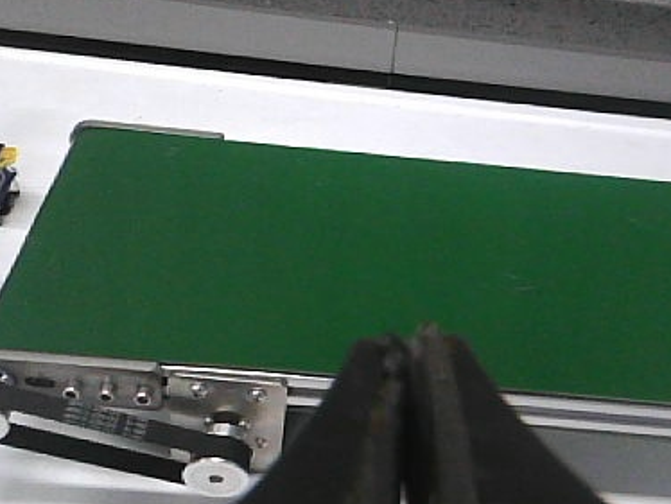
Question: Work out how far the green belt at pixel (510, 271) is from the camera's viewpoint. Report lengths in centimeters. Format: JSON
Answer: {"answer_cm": 42.0}

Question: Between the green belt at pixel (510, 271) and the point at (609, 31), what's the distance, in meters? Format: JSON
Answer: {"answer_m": 0.250}

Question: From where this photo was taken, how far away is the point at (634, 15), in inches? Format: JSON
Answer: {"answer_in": 22.5}

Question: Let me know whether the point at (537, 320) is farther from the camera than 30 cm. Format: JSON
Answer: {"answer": true}

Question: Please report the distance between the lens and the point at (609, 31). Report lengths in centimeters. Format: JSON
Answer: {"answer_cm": 58.3}

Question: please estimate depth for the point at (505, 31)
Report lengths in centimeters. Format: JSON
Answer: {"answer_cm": 59.3}

